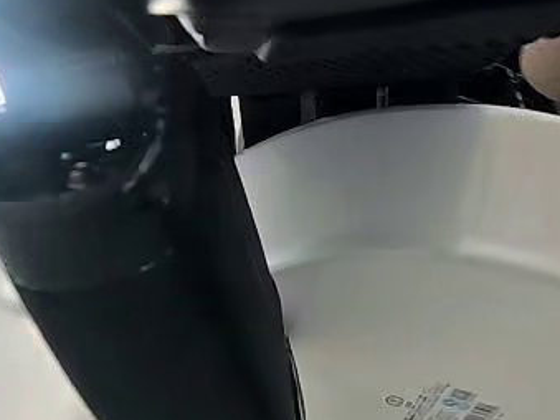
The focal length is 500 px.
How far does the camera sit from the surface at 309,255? 10.9 centimetres.
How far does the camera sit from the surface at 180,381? 7.2 centimetres.
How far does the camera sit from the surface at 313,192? 11.2 centimetres.
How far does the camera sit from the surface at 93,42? 5.5 centimetres.
